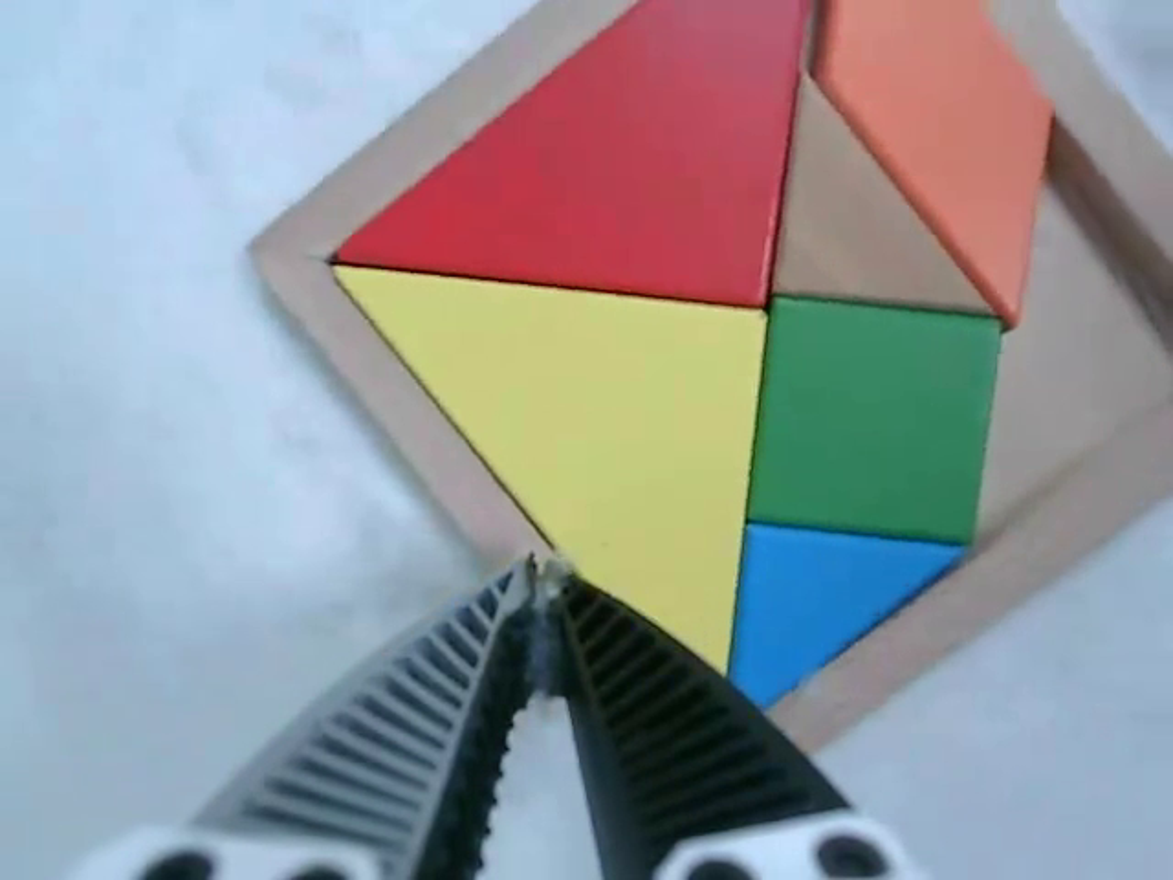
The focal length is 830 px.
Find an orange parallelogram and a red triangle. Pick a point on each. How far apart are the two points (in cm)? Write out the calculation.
Orange parallelogram: pixel (935, 129), depth ~ 11.7 cm
Red triangle: pixel (605, 165), depth ~ 12.0 cm
Gap across the image ~ 4.6 cm
Depth gap = 12.0 - 11.7 = 0.3 cm
Total distance = sqrt(gap across the image**2 + depth gap**2) = sqrt(4.6**2 + 0.3**2) = 4.6 cm
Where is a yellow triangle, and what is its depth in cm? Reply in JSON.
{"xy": [587, 422], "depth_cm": 12.1}
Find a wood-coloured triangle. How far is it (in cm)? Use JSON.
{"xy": [862, 220], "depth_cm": 11.8}
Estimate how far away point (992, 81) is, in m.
0.117
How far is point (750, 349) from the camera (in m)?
0.119
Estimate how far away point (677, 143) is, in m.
0.119
